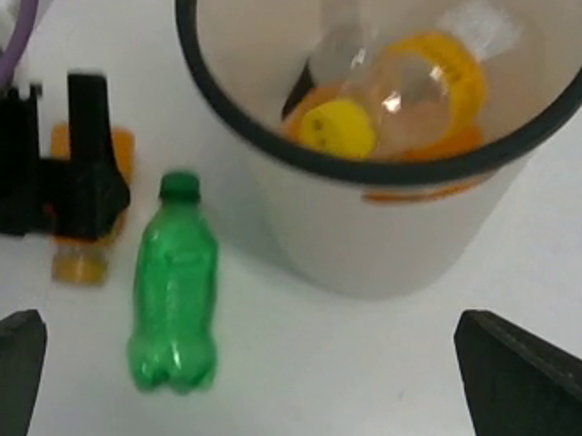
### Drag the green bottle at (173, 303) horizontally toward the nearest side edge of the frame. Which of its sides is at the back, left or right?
Right.

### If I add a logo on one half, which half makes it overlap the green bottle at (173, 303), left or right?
Left.

